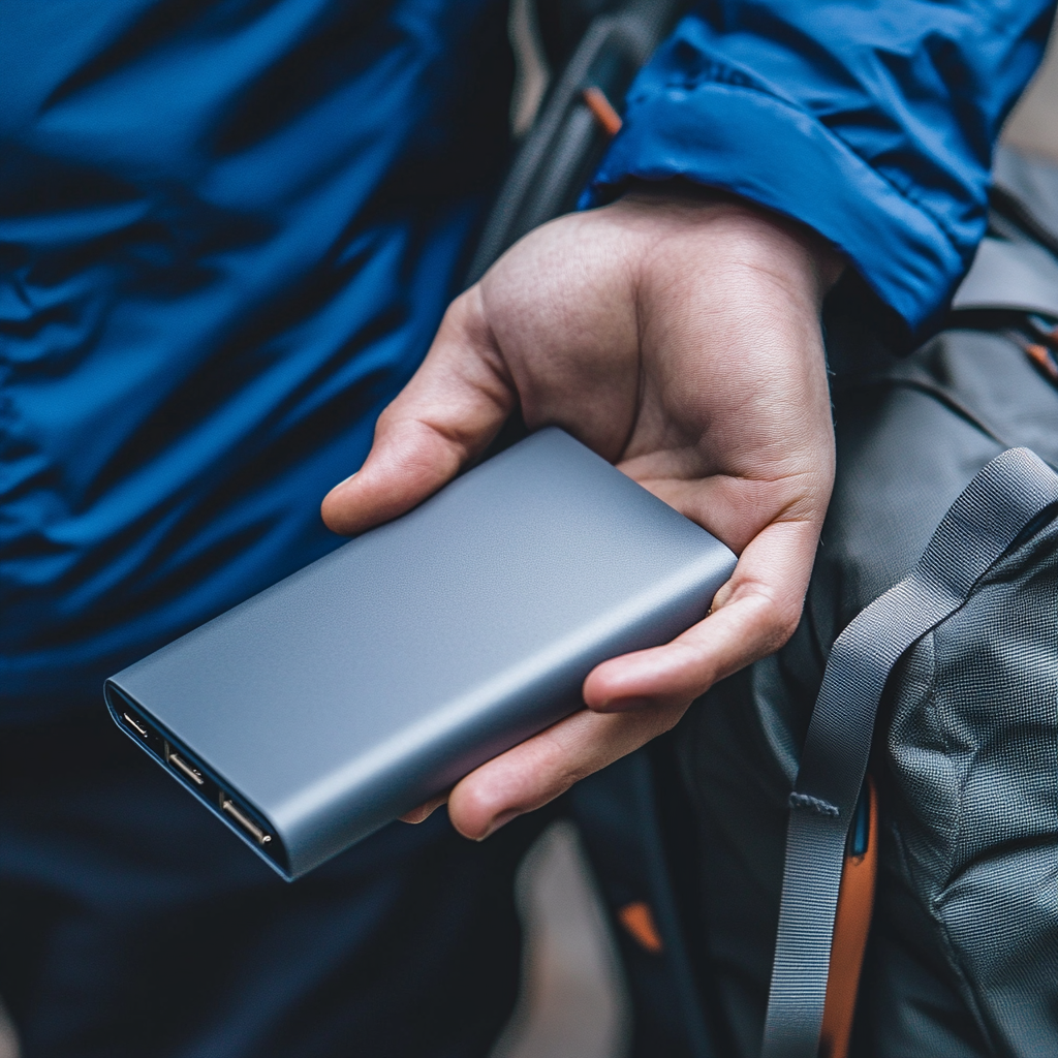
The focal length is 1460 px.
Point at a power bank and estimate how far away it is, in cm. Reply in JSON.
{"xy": [417, 648], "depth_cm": 33.7}
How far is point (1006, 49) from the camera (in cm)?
39.2
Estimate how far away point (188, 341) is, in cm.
36.4
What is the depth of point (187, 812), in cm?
40.1
